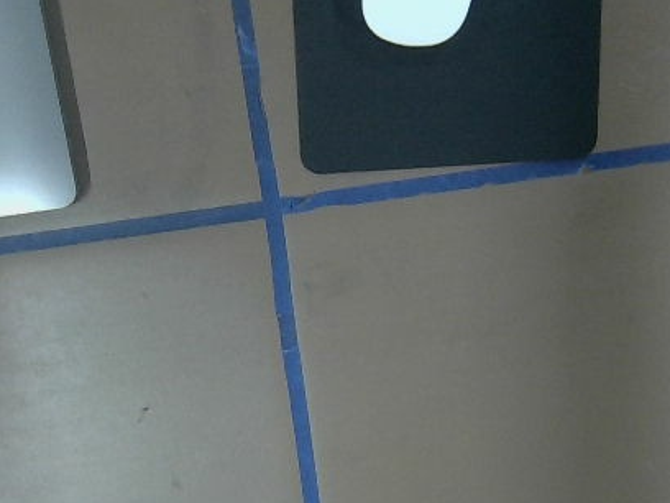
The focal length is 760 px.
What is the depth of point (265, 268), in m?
0.447
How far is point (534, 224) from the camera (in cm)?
43.8
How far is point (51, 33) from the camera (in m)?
0.414
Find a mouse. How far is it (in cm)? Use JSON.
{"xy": [413, 7], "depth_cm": 40.0}
